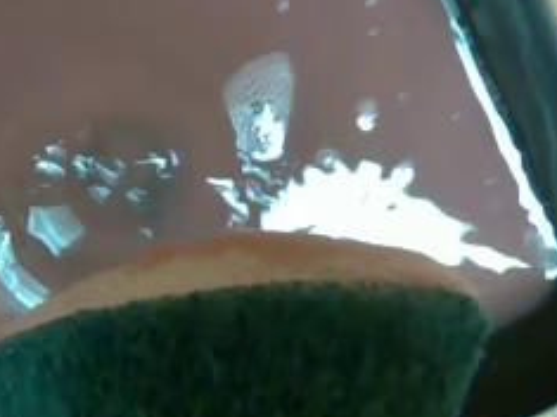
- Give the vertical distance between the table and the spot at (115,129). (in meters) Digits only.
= 0.000
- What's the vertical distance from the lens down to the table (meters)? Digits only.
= 0.215
